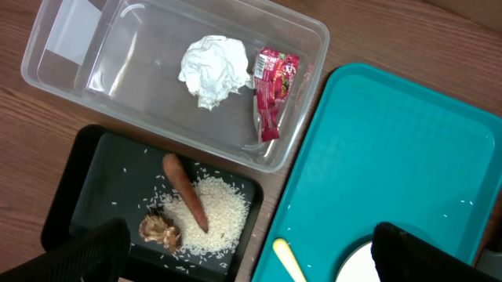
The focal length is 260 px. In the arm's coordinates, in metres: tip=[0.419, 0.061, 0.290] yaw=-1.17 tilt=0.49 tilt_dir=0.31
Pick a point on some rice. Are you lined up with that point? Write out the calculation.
Rice: at (223, 203)
Going straight down, the gripper lands at: (242, 169)
Gap right in the image ≈ -0.027 m
Gap up in the image ≈ -0.051 m
Image right, in the arm's axes = (cos(yaw), sin(yaw)) = (cos(-1.17), sin(-1.17)) = (0.390, -0.921)
Image up, in the arm's axes = (-sin(yaw), cos(yaw)) = (0.921, 0.390)
Move = gap right × image right + gap up × image up = -0.027 × (0.390, -0.921) + (-0.051) × (0.921, 0.390) = (-0.058, 0.005) m
Target = tip + move = (0.419, 0.061) + (-0.058, 0.005) = (0.361, 0.066) m
Distance to move = √((-0.058)² + 0.005²) = 0.058 m
Lined up (within 0.02 m)? 0.058 ≥ 0.02, so no
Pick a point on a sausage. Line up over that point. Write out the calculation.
Sausage: at (176, 175)
Going straight down, the gripper lands at: (242, 169)
Gap right in the image ≈ -0.092 m
Gap up in the image ≈ -0.007 m
Image right, in the arm's axes = (cos(yaw), sin(yaw)) = (cos(-1.17), sin(-1.17)) = (0.390, -0.921)
Image up, in the arm's axes = (-sin(yaw), cos(yaw)) = (0.921, 0.390)
Move = gap right × image right + gap up × image up = -0.092 × (0.390, -0.921) + (-0.007) × (0.921, 0.390) = (-0.042, 0.082) m
Target = tip + move = (0.419, 0.061) + (-0.042, 0.082) = (0.377, 0.143) m
Distance to move = √((-0.042)² + 0.082²) = 0.092 m
Already lined up (within 0.02 m)? 0.092 ≥ 0.02, so no
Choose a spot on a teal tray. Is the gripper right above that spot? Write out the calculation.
Teal tray: at (398, 164)
Going straight down, the gripper lands at: (242, 169)
Gap right in the image ≈ 0.244 m
Gap up in the image ≈ 0.010 m
Image right, in the arm's axes = (cos(yaw), sin(yaw)) = (cos(-1.17), sin(-1.17)) = (0.390, -0.921)
Image up, in the arm's axes = (-sin(yaw), cos(yaw)) = (0.921, 0.390)
Move = gap right × image right + gap up × image up = 0.244 × (0.390, -0.921) + 0.010 × (0.921, 0.390) = (0.104, -0.221) m
Target = tip + move = (0.419, 0.061) + (0.104, -0.221) = (0.523, -0.160) m
Distance to move = √(0.104² + (-0.221)²) = 0.244 m
Lined up (within 0.02 m)? 0.244 ≥ 0.02, so no
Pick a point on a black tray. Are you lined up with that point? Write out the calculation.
Black tray: at (96, 184)
Going straight down, the gripper lands at: (242, 169)
Gap right in the image ≈ -0.219 m
Gap up in the image ≈ -0.024 m
Image right, in the arm's axes = (cos(yaw), sin(yaw)) = (cos(-1.17), sin(-1.17)) = (0.390, -0.921)
Image up, in the arm's axes = (-sin(yaw), cos(yaw)) = (0.921, 0.390)
Move = gap right × image right + gap up × image up = -0.219 × (0.390, -0.921) + (-0.024) × (0.921, 0.390) = (-0.108, 0.192) m
Target = tip + move = (0.419, 0.061) + (-0.108, 0.192) = (0.311, 0.253) m
Distance to move = √((-0.108)² + 0.192²) = 0.220 m
Lined up (within 0.02 m)? 0.220 ≥ 0.02, so no
